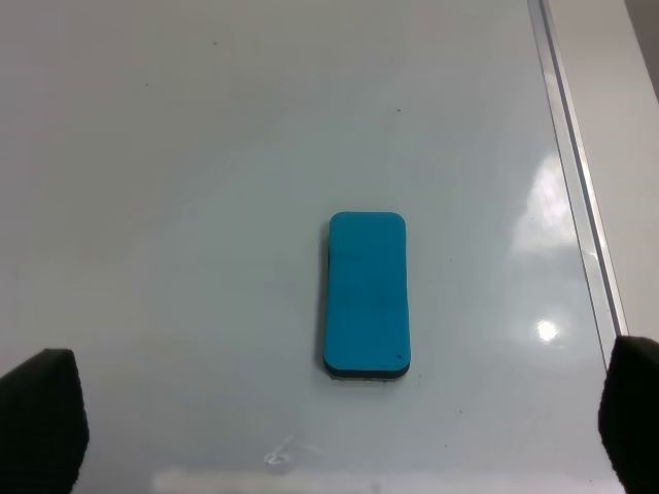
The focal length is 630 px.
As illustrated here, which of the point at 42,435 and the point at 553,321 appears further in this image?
the point at 553,321

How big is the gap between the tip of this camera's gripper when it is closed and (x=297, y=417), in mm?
263

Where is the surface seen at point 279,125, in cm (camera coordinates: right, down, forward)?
(-4.1, -9.6, 49.2)

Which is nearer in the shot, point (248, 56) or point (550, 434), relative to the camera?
point (550, 434)

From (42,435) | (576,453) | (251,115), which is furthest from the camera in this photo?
(251,115)

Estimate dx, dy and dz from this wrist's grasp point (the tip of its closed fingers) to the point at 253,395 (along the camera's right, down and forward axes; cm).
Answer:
(-4.9, 5.9, 25.7)

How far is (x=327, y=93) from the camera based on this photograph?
1.685 ft

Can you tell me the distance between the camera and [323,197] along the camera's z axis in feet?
1.505

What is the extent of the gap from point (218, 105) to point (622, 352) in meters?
0.431

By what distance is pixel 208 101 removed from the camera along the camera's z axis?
50.1 centimetres

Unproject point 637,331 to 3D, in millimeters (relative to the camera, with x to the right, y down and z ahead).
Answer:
(203, 56, 421)

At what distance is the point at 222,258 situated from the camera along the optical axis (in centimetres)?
42.6

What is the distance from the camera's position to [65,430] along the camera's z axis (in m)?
0.111

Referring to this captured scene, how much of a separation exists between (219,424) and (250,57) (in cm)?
31.2

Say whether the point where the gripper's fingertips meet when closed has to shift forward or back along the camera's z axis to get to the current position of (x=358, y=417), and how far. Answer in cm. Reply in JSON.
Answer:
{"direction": "forward", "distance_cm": 25.6}

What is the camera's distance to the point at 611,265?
1.476ft

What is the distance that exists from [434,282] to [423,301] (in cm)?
1.7

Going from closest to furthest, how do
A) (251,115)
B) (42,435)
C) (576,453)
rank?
(42,435) < (576,453) < (251,115)

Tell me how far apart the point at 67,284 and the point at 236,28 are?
27.3 centimetres

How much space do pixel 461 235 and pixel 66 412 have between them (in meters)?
0.368

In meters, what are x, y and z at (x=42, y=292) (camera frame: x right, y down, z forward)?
(-0.186, 0.029, 0.407)

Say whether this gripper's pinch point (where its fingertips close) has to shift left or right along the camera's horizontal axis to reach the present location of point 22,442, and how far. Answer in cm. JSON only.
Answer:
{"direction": "left", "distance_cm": 5.0}

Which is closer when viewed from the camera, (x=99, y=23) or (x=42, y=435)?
(x=42, y=435)

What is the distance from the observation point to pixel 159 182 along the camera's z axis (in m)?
0.456

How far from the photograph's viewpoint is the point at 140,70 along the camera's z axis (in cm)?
51.6

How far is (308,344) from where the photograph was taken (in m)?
0.398

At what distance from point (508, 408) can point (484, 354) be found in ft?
0.119
